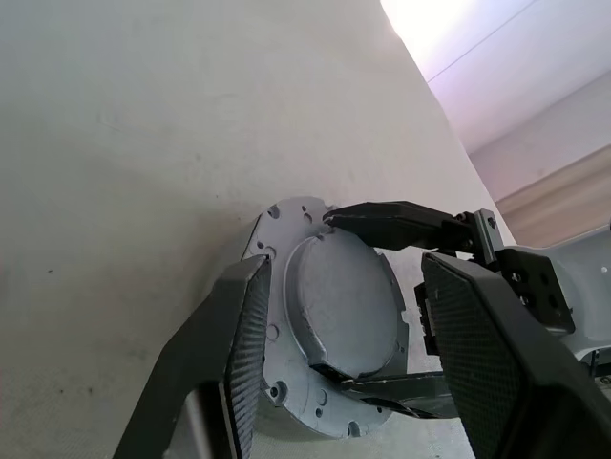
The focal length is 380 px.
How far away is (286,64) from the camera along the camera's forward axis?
29.0 cm

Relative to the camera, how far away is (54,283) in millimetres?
114

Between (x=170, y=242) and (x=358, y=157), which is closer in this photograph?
(x=170, y=242)

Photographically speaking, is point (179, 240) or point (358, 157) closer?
point (179, 240)

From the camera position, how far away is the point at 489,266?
15.9 cm

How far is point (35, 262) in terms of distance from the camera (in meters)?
0.113

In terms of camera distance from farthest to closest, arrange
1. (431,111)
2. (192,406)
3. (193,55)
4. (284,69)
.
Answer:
1. (431,111)
2. (284,69)
3. (193,55)
4. (192,406)

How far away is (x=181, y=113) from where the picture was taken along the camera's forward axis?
186mm

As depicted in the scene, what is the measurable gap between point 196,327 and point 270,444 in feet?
0.283

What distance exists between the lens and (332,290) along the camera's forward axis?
0.151 m

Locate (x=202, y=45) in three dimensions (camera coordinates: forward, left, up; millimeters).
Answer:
(224, 60, 114)

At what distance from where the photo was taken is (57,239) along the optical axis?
0.393 feet

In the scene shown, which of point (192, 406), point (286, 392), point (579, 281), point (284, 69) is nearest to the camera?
point (192, 406)

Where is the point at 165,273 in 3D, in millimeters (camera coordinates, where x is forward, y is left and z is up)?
(140, 51, -15)

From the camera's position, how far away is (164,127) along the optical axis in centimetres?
17.3

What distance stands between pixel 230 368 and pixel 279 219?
0.298 feet

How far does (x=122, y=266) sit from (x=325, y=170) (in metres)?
0.158

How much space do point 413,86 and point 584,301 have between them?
1.461ft

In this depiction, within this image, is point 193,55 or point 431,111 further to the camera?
point 431,111

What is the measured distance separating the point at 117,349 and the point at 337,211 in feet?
0.337

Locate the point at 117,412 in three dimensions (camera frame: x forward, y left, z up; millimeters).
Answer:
(109, 54, -52)

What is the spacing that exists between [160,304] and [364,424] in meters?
0.086

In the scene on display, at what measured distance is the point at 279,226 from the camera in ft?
0.485
